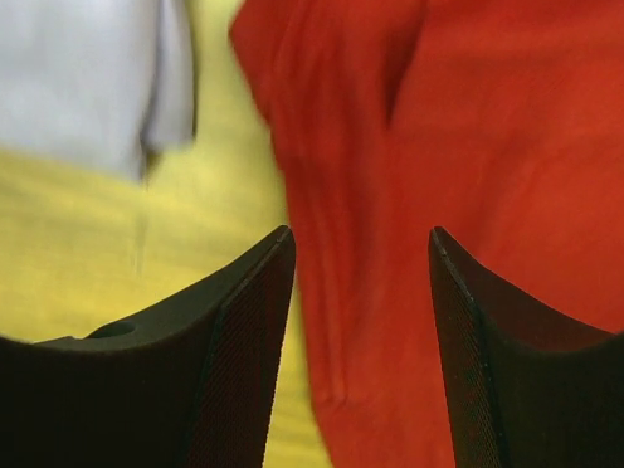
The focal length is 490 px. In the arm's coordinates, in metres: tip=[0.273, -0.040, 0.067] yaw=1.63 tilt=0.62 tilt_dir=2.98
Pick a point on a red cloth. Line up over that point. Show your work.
Red cloth: at (520, 59)
Going straight down, the gripper lands at: (344, 188)
Error right in the picture ~ 0.066 m
Error up in the picture ~ 0.050 m
Picture right, in the arm's axes = (cos(yaw), sin(yaw)) = (cos(1.63), sin(1.63)) = (-0.059, 0.998)
Picture up, in the arm's axes = (-sin(yaw), cos(yaw)) = (-0.998, -0.059)
Move = error right * picture right + error up * picture up = 0.066 * (-0.059, 0.998) + 0.050 * (-0.998, -0.059) = (-0.054, 0.063) m
Target = tip + move = (0.273, -0.040) + (-0.054, 0.063) = (0.219, 0.023) m
Distance to move = sqrt((-0.054)**2 + 0.063**2) = 0.083 m
Lined up already (within 0.02 m)? 0.083 >= 0.02, so no
